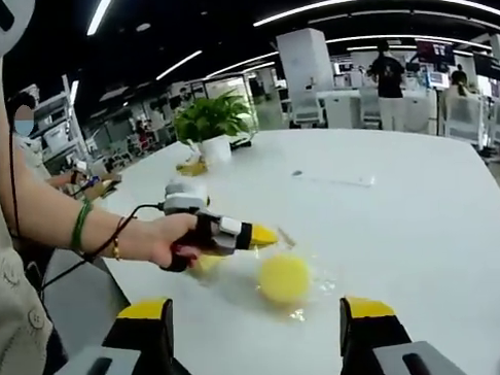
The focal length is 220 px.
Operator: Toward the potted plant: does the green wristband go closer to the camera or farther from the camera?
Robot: farther
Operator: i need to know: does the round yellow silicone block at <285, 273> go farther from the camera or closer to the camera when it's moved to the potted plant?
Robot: farther
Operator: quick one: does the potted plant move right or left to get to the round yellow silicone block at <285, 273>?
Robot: right
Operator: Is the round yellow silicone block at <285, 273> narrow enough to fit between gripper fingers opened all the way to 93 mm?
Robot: yes
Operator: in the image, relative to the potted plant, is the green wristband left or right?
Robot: left
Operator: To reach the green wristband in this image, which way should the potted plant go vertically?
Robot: down
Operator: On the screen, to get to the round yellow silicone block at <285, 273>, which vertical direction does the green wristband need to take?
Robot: down
